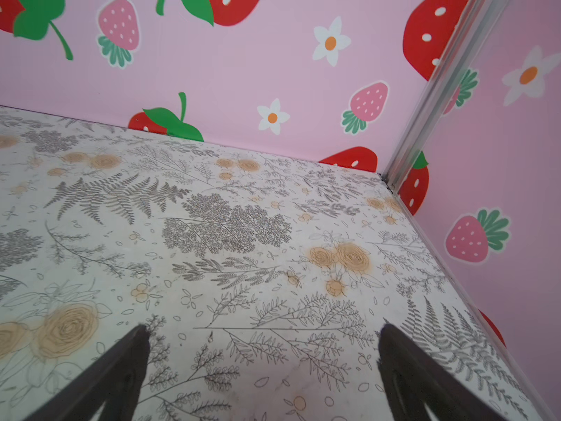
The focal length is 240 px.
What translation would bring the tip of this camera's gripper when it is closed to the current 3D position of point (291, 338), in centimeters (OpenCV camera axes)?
(1.7, 5.4, 11.1)

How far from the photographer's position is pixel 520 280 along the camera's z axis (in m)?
0.290

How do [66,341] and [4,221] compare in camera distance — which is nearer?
[66,341]

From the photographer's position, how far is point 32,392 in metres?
0.141

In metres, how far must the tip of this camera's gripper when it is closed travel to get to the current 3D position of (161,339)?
0.129

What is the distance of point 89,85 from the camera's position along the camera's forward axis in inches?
15.90

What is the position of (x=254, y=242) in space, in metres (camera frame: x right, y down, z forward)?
(-0.032, 0.035, 0.277)

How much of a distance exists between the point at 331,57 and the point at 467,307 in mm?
388

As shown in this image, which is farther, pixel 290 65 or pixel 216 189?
pixel 290 65

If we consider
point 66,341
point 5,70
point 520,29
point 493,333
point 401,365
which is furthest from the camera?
point 5,70

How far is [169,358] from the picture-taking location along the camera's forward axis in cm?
17.3

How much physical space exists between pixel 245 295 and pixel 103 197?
212mm

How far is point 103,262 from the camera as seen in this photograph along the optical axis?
0.705 ft

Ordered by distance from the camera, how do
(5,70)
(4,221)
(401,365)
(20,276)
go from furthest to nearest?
1. (5,70)
2. (4,221)
3. (20,276)
4. (401,365)

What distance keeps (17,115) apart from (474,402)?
2.024 feet

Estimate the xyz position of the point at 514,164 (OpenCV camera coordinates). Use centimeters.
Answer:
(28.8, -5.5, 31.2)

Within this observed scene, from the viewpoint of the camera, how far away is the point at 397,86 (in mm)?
438

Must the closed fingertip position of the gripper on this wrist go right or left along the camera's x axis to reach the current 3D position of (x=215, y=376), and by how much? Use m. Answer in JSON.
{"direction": "left", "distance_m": 0.040}

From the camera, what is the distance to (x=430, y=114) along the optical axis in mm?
442

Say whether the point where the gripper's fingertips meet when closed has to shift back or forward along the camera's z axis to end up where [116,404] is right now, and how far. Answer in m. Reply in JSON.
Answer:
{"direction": "back", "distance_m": 0.019}

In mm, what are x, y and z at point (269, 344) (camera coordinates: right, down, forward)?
(-10, 104, 198)

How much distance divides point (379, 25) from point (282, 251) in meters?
0.373

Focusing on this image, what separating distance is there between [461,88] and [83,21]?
2.050 feet

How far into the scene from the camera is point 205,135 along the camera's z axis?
47.0 centimetres

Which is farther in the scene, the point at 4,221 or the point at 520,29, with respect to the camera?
the point at 520,29

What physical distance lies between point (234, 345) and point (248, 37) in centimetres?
41.6

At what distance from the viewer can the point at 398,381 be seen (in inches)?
3.42
